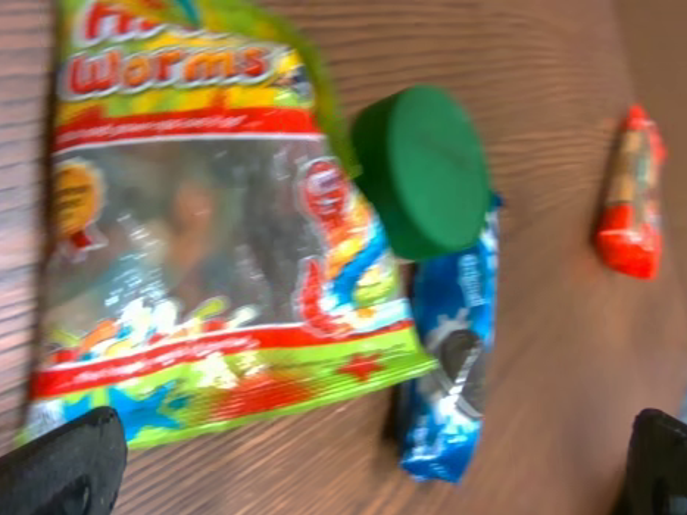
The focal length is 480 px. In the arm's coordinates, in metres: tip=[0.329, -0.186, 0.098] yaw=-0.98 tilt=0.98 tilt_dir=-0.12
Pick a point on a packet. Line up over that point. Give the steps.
Packet: at (225, 311)
Going straight down, the gripper lands at: (172, 408)
Gap right in the picture ≈ 0.009 m
Gap up in the picture ≈ 0.033 m
Picture right, in the arm's axes = (cos(yaw), sin(yaw)) = (cos(-0.98), sin(-0.98)) = (0.557, -0.830)
Picture up, in the arm's axes = (-sin(yaw), cos(yaw)) = (0.830, 0.557)
Move = gap right × picture right + gap up × picture up = 0.009 × (0.557, -0.830) + 0.033 × (0.830, 0.557) = (0.032, 0.011) m
New position = tip + move = (0.329, -0.186) + (0.032, 0.011) = (0.361, -0.175) m
Length of the move = √(0.032² + 0.011²) = 0.034 m
Lined up to begin with (within 0.02 m)? 0.034 ≥ 0.02, so no
